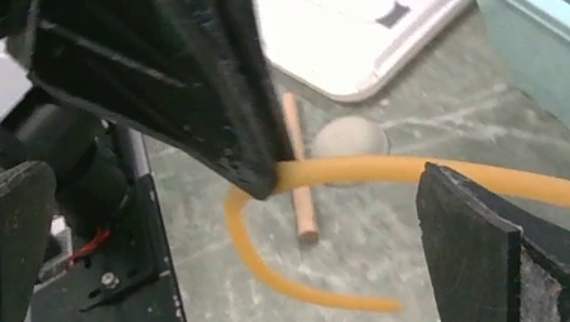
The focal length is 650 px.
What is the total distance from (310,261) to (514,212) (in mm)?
366

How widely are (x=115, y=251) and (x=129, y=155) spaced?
108 millimetres

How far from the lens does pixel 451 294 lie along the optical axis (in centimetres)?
12.7

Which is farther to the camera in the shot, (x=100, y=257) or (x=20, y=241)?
(x=100, y=257)

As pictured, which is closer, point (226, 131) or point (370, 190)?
point (226, 131)

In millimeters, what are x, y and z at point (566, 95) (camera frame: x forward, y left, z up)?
(417, -180, 42)

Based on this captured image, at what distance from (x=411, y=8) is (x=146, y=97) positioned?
0.46m

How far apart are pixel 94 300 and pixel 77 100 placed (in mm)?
361

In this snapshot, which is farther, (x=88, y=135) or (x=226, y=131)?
(x=88, y=135)

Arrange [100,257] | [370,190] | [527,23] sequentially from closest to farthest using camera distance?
[527,23] → [370,190] → [100,257]

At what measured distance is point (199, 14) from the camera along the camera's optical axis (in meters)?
0.16

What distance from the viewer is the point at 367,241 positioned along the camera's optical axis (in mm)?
463

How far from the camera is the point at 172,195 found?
0.56 m

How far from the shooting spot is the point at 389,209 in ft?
1.55

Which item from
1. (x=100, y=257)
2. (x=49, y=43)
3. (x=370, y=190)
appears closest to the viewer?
(x=49, y=43)

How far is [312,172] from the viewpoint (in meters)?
0.18

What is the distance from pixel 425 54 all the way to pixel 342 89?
0.257 feet

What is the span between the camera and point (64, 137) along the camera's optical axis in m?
0.47

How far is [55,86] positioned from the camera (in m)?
0.18

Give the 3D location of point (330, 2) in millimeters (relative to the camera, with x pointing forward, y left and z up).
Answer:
(644, -45, 161)

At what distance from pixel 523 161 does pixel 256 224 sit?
0.20m

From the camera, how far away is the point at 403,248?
1.472 feet

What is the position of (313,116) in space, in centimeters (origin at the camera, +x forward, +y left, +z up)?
(55.9, -2.4, 3.9)
